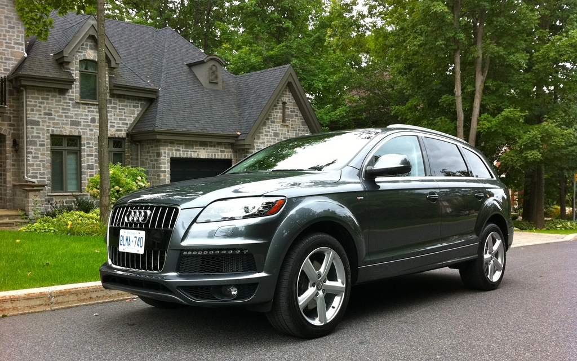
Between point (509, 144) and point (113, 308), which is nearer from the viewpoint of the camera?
point (113, 308)

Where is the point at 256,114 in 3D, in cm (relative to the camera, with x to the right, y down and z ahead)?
(-126, -263, 2198)

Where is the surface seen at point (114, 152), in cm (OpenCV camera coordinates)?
(-629, -101, 2003)

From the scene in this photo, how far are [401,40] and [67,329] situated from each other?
63.3 ft

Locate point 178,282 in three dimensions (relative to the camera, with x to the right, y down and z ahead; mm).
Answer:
(-801, 740, 4027)

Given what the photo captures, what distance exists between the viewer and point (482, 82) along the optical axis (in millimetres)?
21016

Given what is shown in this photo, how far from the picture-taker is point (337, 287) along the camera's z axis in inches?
182

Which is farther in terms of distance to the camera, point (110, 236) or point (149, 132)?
point (149, 132)

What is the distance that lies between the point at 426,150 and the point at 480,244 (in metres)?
1.40

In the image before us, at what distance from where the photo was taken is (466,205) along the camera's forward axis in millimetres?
6309

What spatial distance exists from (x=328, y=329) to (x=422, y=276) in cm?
371

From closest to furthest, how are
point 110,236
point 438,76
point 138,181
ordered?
point 110,236 < point 138,181 < point 438,76

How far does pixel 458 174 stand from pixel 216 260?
11.6 ft

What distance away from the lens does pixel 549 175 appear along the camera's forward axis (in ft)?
91.7

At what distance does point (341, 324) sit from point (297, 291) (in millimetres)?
944

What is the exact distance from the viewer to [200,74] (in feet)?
75.4

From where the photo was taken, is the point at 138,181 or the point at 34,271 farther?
the point at 138,181

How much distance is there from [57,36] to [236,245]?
18341 mm

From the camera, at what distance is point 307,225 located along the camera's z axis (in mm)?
4391

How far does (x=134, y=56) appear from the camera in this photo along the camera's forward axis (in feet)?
73.7

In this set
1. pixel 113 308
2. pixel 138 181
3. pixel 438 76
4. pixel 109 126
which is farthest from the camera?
pixel 438 76

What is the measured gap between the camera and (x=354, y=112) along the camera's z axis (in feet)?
101

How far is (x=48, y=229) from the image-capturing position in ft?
42.8
